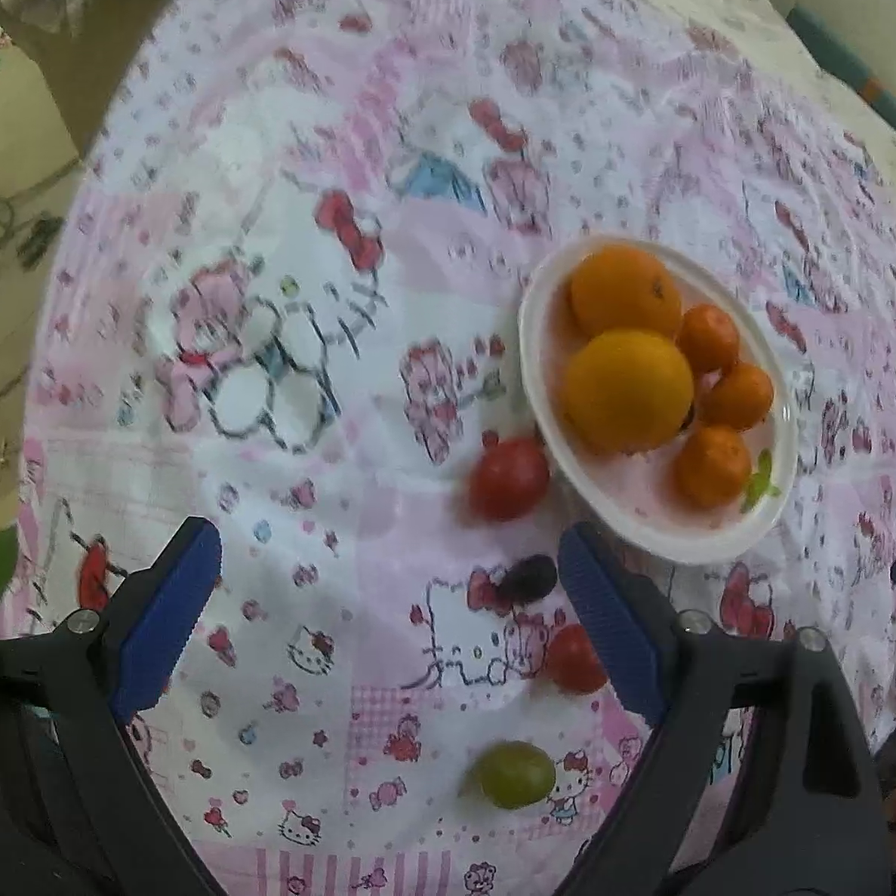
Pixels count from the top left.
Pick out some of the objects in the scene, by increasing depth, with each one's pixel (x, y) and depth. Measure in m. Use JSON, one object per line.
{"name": "green fruit", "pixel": [512, 775], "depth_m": 0.135}
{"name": "red tomato", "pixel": [572, 663], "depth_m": 0.159}
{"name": "orange fruit", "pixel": [627, 390], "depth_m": 0.174}
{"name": "dark purple fruit", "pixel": [531, 579], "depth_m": 0.176}
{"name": "red tomato", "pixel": [512, 476], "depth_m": 0.183}
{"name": "orange fruit", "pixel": [713, 466], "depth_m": 0.187}
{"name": "orange fruit", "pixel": [743, 395], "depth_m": 0.201}
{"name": "white plate", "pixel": [632, 496], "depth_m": 0.202}
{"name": "orange fruit", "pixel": [617, 285], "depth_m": 0.205}
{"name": "orange fruit", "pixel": [709, 338], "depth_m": 0.219}

